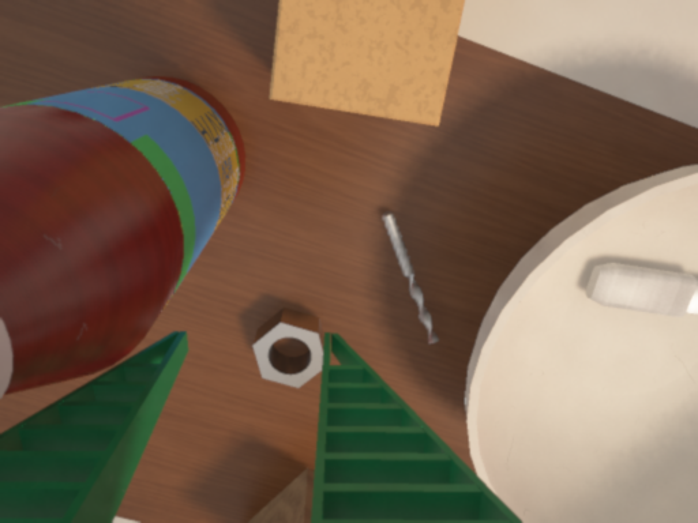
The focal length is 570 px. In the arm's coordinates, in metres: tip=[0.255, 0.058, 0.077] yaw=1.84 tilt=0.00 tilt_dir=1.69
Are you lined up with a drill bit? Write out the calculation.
Drill bit: pixel (408, 271)
Spot straight below the gripper: (285, 234)
Gap right in the picture: about 0.046 m
Gap up in the picture: about -0.013 m
Picture right, in the arm's axes = (cos(yaw), sin(yaw)) = (cos(1.84), sin(1.84)) = (-0.266, 0.964)
Picture up, in the arm's axes = (-sin(yaw), cos(yaw)) = (-0.964, -0.266)
Move = gap right * picture right + gap up * picture up = 0.046 * (-0.266, 0.964) + (-0.013) * (-0.964, -0.266) = (0.000, 0.048) m
Target = tip + move = (0.255, 0.058) + (0.000, 0.048) = (0.255, 0.106) m
Length of the move = sqrt(0.000^2 + 0.048^2) = 0.048 m
Lined up (within 0.02 m)? 0.048 >= 0.02, so no
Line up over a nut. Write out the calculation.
Nut: pixel (282, 362)
Spot straight below the gripper: (285, 234)
Gap right in the picture: about -0.002 m
Gap up in the picture: about -0.052 m
Picture right, in the arm's axes = (cos(yaw), sin(yaw)) = (cos(1.84), sin(1.84)) = (-0.266, 0.964)
Picture up, in the arm's axes = (-sin(yaw), cos(yaw)) = (-0.964, -0.266)
Move = gap right * picture right + gap up * picture up = -0.002 * (-0.266, 0.964) + (-0.052) * (-0.964, -0.266) = (0.051, 0.012) m
Target = tip + move = (0.255, 0.058) + (0.051, 0.012) = (0.306, 0.070) m
Length of the move = sqrt(0.051^2 + 0.012^2) = 0.052 m
Lined up before moving (within 0.02 m)? 0.052 >= 0.02, so no
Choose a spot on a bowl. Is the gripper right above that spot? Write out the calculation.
Bowl: pixel (592, 371)
Spot straight below the gripper: (285, 234)
Gap right in the picture: about 0.126 m
Gap up in the picture: about -0.056 m
Picture right, in the arm's axes = (cos(yaw), sin(yaw)) = (cos(1.84), sin(1.84)) = (-0.266, 0.964)
Picture up, in the arm's axes = (-sin(yaw), cos(yaw)) = (-0.964, -0.266)
Move = gap right * picture right + gap up * picture up = 0.126 * (-0.266, 0.964) + (-0.056) * (-0.964, -0.266) = (0.020, 0.136) m
Target = tip + move = (0.255, 0.058) + (0.020, 0.136) = (0.275, 0.194) m
Length of the move = sqrt(0.020^2 + 0.136^2) = 0.137 m
Lined up (within 0.02 m)? 0.137 >= 0.02, so no
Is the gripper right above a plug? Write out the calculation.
Plug: pixel (644, 289)
Spot straight below the gripper: (285, 234)
Gap right in the picture: about 0.134 m
Gap up in the picture: about -0.015 m
Picture right, in the arm's axes = (cos(yaw), sin(yaw)) = (cos(1.84), sin(1.84)) = (-0.266, 0.964)
Picture up, in the arm's axes = (-sin(yaw), cos(yaw)) = (-0.964, -0.266)
Move = gap right * picture right + gap up * picture up = 0.134 * (-0.266, 0.964) + (-0.015) * (-0.964, -0.266) = (-0.021, 0.133) m
Target = tip + move = (0.255, 0.058) + (-0.021, 0.133) = (0.234, 0.191) m
Length of the move = sqrt((-0.021)^2 + 0.133^2) = 0.135 m
Lined up (within 0.02 m)? 0.135 >= 0.02, so no
